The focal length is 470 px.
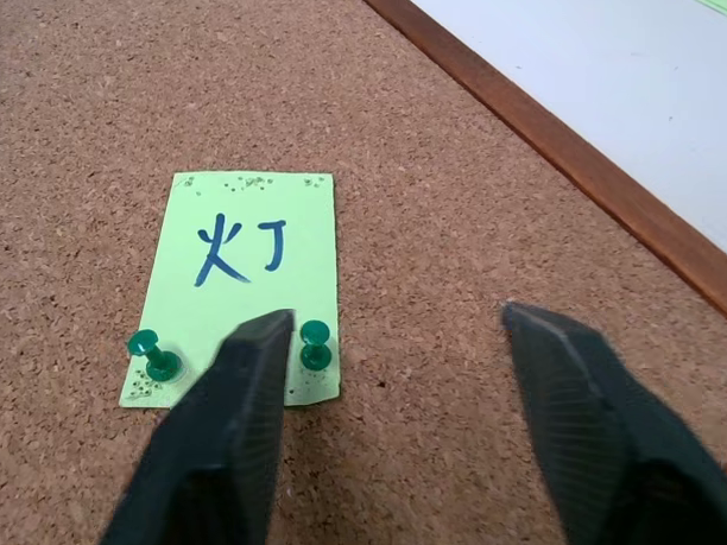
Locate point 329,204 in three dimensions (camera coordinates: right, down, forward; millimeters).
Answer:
(-10, -21, 143)

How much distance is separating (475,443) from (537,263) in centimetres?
5.7

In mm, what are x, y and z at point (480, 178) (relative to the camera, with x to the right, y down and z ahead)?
(38, -31, 154)

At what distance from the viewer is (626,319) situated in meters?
0.127

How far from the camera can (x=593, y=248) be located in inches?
5.54

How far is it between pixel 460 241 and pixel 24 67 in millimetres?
174

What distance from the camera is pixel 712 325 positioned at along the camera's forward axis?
128mm

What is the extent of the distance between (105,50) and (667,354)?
0.220m

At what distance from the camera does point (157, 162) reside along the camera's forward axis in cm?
14.8

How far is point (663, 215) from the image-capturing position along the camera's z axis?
15.0 cm

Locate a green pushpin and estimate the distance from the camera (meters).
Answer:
(315, 343), 0.106 meters

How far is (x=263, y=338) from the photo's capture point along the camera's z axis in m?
0.090

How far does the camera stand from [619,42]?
21.9cm

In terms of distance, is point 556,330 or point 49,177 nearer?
point 556,330

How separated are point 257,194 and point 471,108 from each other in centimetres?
8.9

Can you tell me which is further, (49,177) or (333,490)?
(49,177)

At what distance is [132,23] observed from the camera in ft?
0.634

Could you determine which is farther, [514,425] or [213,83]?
[213,83]

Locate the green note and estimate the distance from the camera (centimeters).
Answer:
(244, 279), 12.5 centimeters
